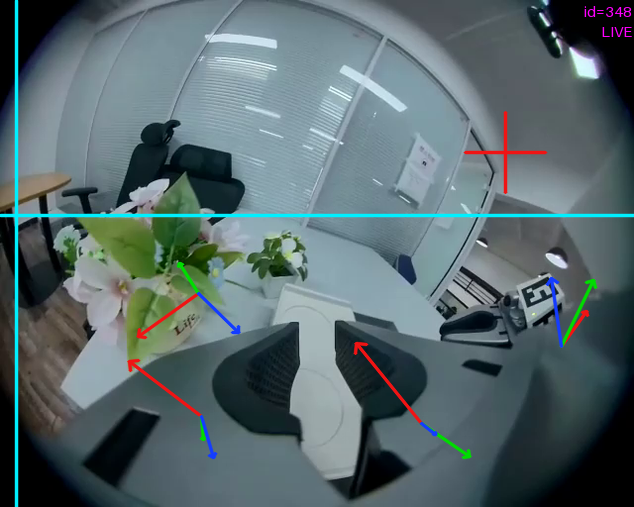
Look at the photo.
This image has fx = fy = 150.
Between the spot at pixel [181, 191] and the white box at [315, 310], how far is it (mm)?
~234mm
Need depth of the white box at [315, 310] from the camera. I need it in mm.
~234mm
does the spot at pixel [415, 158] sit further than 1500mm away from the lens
no
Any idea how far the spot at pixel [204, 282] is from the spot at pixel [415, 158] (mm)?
~1378mm
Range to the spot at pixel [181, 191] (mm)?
~105mm
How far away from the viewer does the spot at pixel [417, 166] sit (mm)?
~937mm
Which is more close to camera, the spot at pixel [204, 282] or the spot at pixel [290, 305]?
the spot at pixel [204, 282]
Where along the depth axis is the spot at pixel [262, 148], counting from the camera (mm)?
~740mm
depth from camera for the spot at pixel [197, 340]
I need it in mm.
~167mm
